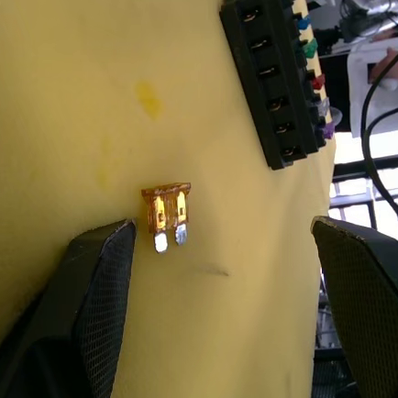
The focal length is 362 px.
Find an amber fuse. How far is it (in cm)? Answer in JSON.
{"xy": [168, 211], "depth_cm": 10.2}
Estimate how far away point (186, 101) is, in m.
0.129
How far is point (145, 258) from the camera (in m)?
0.096
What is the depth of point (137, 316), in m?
0.087
